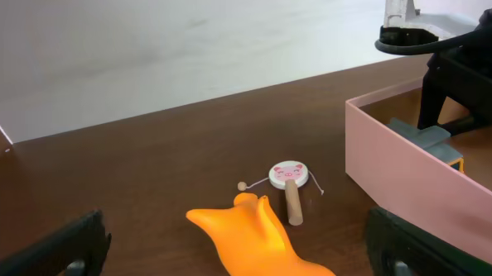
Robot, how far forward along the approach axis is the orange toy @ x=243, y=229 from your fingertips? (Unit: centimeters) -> 9.3
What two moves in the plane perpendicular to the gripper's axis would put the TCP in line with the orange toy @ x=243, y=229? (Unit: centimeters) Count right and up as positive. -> 0.5, -10.3
